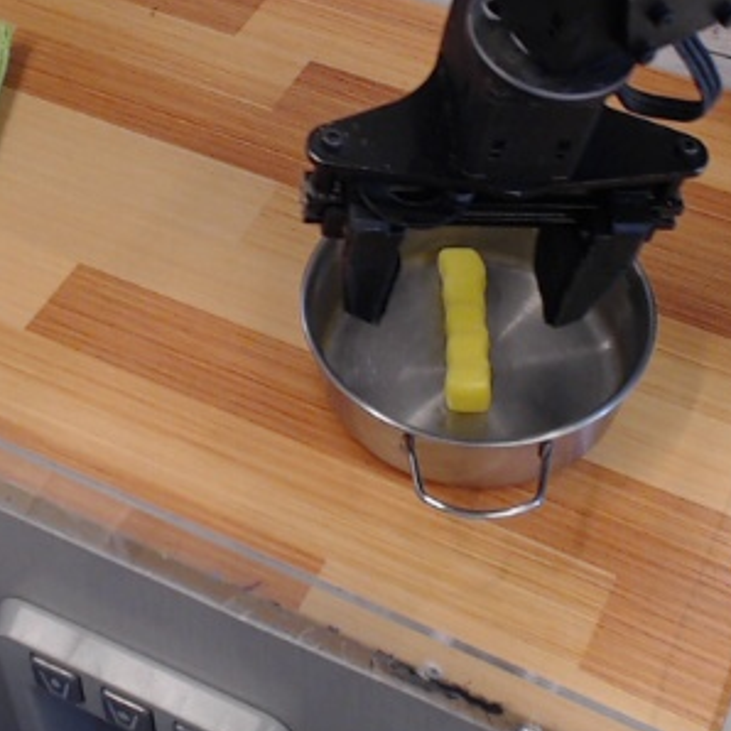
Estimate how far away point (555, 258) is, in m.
0.421
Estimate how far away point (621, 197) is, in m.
0.386
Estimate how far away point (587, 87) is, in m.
0.327
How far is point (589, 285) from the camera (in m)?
0.405
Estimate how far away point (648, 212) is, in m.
0.386
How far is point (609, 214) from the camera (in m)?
0.388
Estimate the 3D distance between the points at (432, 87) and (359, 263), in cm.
4.9
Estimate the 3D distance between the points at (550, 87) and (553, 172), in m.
0.043
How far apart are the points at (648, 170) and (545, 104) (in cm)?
5.7
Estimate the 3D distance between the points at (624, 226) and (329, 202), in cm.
7.6
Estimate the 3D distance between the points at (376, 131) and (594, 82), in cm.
6.4
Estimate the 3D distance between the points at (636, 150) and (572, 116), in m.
0.038
